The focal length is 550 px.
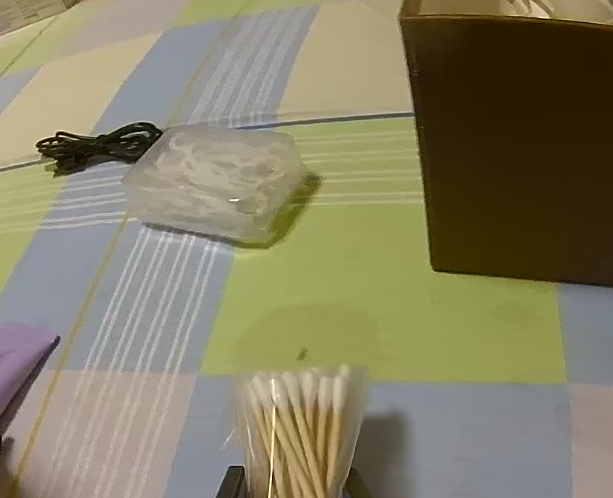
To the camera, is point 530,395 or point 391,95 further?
point 391,95

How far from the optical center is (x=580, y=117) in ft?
0.506

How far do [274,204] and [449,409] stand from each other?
0.126 m

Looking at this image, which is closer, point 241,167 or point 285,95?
point 241,167

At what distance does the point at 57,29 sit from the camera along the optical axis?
0.579 meters

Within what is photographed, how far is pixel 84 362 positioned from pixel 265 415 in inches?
5.35

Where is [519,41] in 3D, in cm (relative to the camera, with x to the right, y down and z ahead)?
(6.0, -6.1, 14.2)

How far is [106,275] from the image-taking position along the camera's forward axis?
27.7cm

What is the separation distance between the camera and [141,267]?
0.901ft

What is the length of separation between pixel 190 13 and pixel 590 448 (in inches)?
19.14

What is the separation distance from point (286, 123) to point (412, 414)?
20.0 cm

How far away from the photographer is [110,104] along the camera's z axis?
0.405m

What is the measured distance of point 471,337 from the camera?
208 mm

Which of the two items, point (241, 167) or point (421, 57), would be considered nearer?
point (421, 57)

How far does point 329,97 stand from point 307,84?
0.025 m

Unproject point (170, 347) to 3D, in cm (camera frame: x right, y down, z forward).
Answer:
(-5.9, 4.2, 23.5)

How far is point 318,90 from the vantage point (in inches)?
13.73

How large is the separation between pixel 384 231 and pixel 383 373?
7.5 centimetres

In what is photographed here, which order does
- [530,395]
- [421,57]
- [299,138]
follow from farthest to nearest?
[299,138] > [530,395] > [421,57]

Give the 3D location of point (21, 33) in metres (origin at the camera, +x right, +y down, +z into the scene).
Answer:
(-0.359, -0.295, 0.615)

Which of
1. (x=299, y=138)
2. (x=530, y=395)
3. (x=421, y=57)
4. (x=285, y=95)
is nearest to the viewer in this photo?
(x=421, y=57)

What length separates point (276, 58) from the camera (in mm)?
389

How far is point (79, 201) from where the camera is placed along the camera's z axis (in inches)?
13.02
